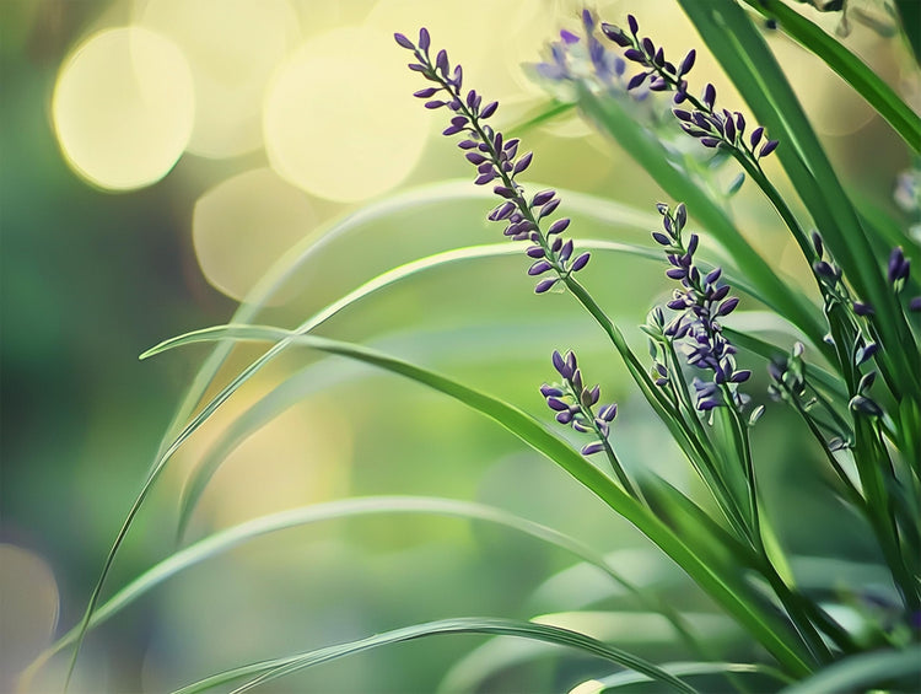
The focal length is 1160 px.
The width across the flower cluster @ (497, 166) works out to 1.7 centimeters.
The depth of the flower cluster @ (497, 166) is 30.6 centimeters.
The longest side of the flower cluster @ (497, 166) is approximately 7.9 centimeters.
